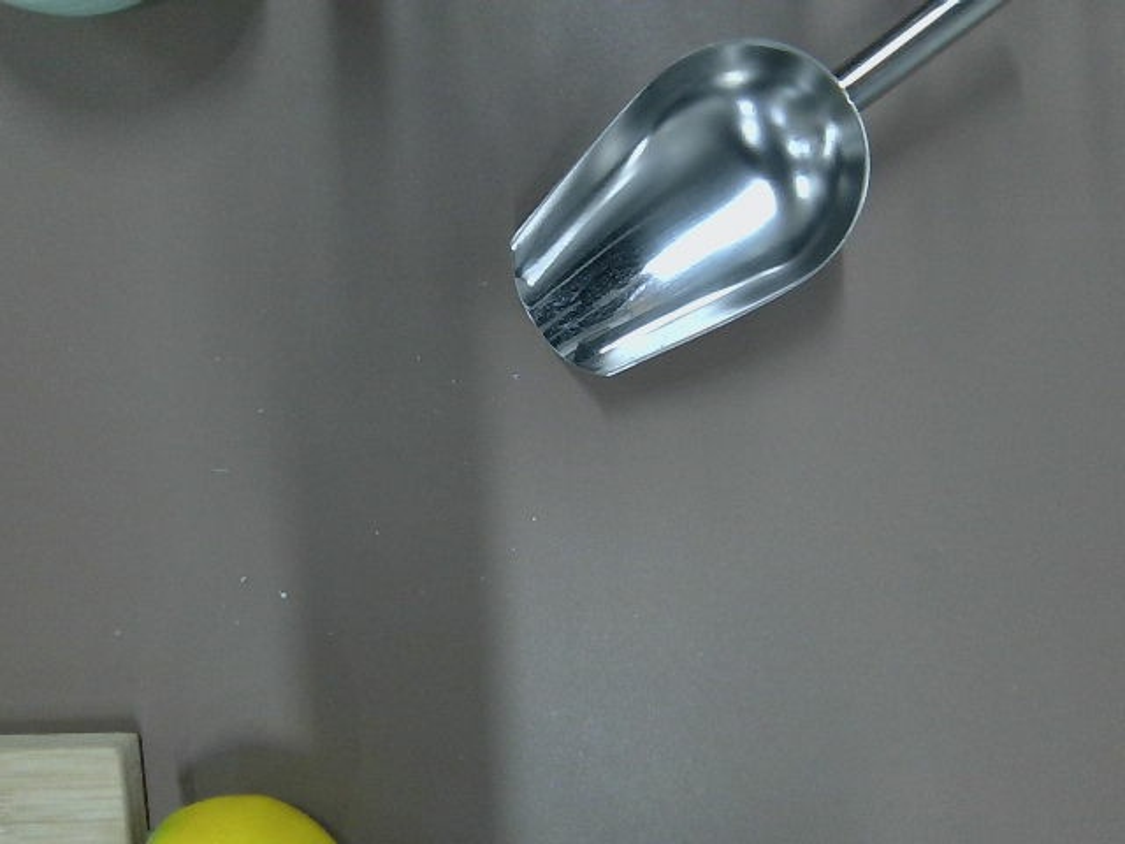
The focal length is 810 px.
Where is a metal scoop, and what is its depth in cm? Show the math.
Position in the image: (721, 189)
Edge pixels: (672, 67), (845, 240)
Size in the image = √((845 − 672)² + (240 − 67)²) = 245 px
Actual size ≈ 9.4 cm
Depth = focal length × actual size / size in the image = 810 × 9.4 / 245 = 31.1 cm
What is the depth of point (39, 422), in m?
0.371
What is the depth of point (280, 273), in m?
0.363
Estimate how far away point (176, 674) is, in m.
0.372
